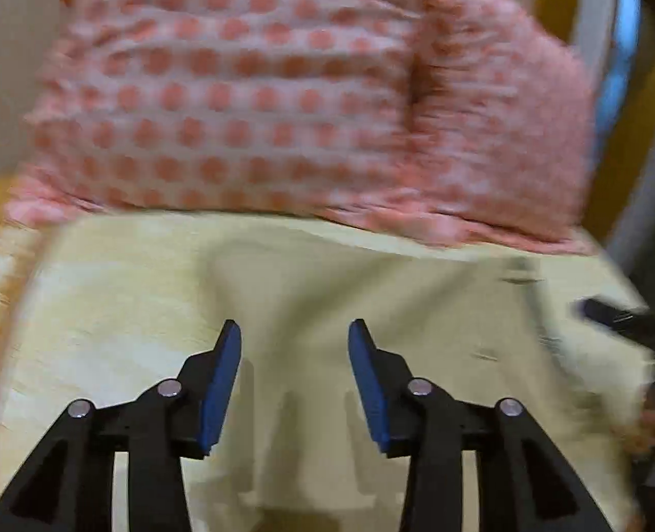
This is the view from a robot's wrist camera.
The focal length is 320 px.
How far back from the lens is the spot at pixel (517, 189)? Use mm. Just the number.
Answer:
399
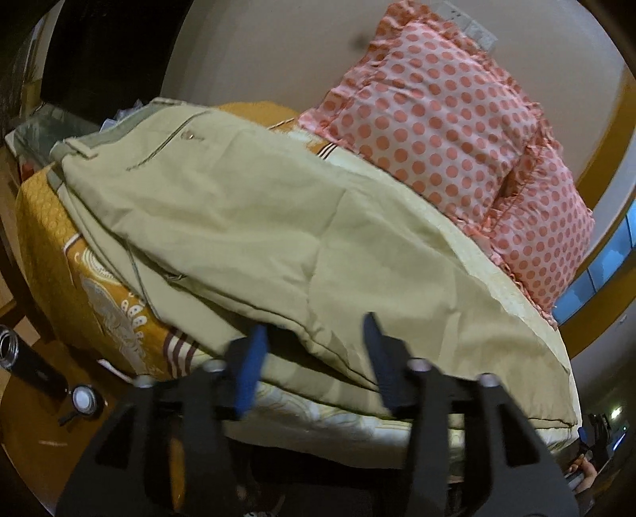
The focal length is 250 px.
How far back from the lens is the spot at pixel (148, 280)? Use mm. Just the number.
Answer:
98
